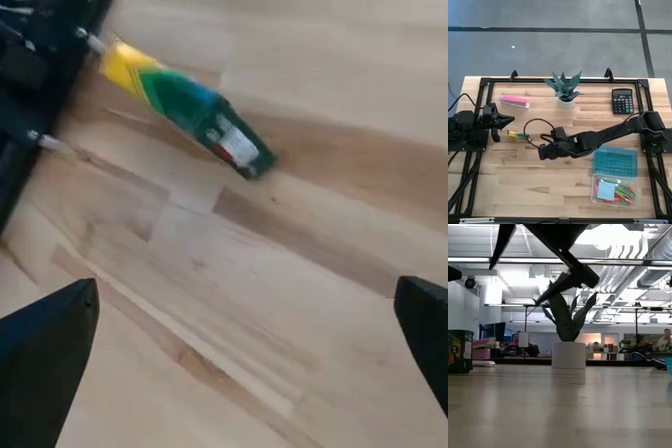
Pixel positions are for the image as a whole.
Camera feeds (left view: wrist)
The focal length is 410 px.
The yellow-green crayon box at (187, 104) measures one inch across.
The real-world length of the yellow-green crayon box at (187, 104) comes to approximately five inches.
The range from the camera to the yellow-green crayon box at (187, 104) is nine inches.
